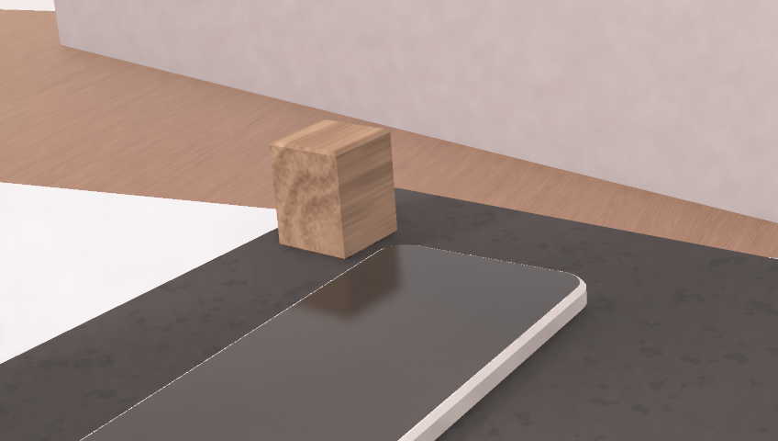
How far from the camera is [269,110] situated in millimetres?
4113

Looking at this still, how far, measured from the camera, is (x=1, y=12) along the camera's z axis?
19.422 feet

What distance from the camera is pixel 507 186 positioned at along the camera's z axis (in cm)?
331.0

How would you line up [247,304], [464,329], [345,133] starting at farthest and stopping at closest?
[345,133]
[247,304]
[464,329]

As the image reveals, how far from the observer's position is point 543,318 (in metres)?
0.384

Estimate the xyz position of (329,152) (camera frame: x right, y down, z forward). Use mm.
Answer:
(-20, -23, 443)

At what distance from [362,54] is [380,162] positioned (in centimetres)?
343.2

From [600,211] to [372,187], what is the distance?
2693 millimetres

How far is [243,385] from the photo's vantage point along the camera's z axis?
357 millimetres

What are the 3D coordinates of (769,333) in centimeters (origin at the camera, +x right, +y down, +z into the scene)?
(11.0, 3.3, 38.3)

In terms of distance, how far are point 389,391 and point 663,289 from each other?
11.2 cm

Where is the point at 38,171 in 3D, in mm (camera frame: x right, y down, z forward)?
(-979, -137, 3695)

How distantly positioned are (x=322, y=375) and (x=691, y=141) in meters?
2.819

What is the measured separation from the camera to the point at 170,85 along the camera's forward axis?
176.59 inches

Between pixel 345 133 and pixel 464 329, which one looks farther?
pixel 345 133

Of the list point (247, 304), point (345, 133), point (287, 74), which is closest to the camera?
point (247, 304)

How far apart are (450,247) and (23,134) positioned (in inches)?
148.70

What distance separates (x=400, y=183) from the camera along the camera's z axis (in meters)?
3.392

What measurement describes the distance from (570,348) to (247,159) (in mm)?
3320

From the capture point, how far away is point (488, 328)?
38.0cm

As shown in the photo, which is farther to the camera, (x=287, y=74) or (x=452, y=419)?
(x=287, y=74)

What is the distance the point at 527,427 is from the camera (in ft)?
1.123

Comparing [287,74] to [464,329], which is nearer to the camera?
[464,329]
